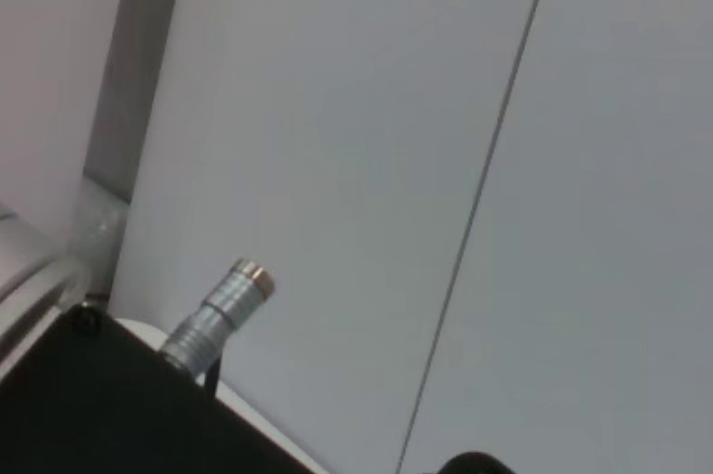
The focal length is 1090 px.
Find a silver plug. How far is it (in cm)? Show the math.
Location: (223, 310)
Edges: (176, 365), (263, 270)
Size in the image = √((263 - 176)² + (365 - 270)²) = 129 px
True size ≈ 2.2 cm
Distance = focal length · true size / size in the image = 1090 · 2.2 / 129 = 18.6 cm
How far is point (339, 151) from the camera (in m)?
0.656
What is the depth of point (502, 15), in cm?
55.3
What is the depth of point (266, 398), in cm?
72.1
